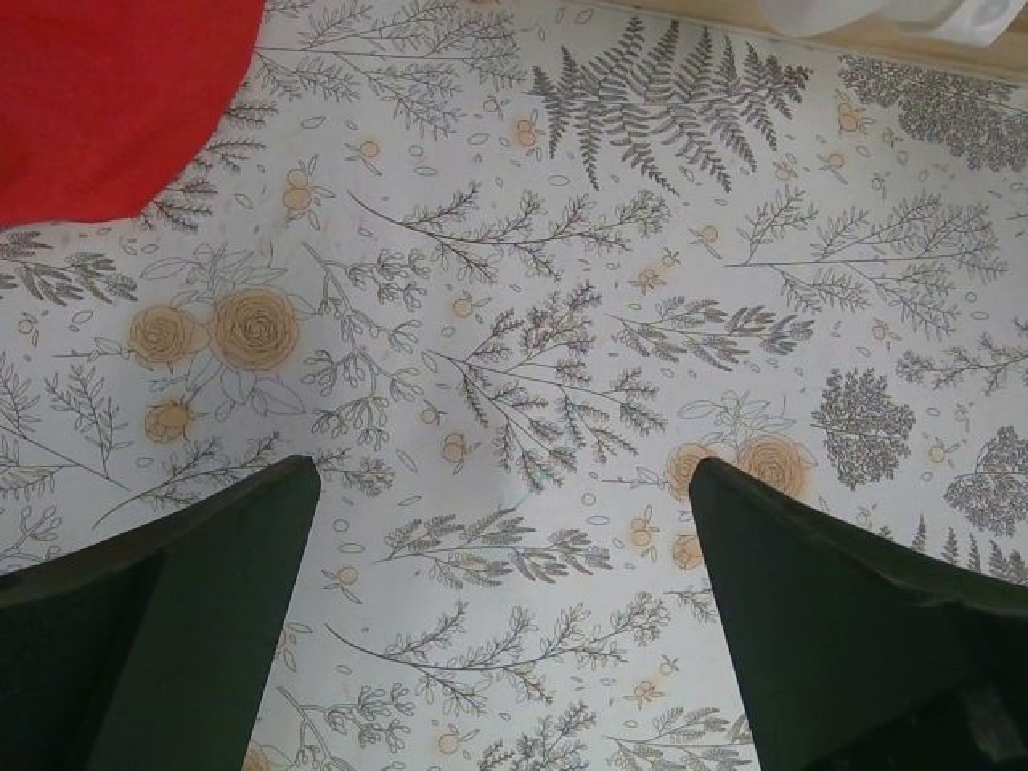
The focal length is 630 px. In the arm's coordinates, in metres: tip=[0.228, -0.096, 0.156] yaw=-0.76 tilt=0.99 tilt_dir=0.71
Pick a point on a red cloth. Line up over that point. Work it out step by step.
Red cloth: at (116, 87)
Where the gripper would land: (459, 466)
Offset right in the image ≈ -0.149 m
Offset up in the image ≈ 0.159 m
Image right, in the arm's axes = (cos(yaw), sin(yaw)) = (cos(-0.76), sin(-0.76)) = (0.725, -0.689)
Image up, in the arm's axes = (-sin(yaw), cos(yaw)) = (0.689, 0.725)
Move = offset right × image right + offset up × image up = -0.149 × (0.725, -0.689) + 0.159 × (0.689, 0.725) = (0.002, 0.218) m
Goal = tip + move = (0.228, -0.096) + (0.002, 0.218) = (0.230, 0.122) m
Distance to move = √(0.002² + 0.218²) = 0.218 m
Lined up before the move (within 0.02 m)? 0.218 ≥ 0.02, so no
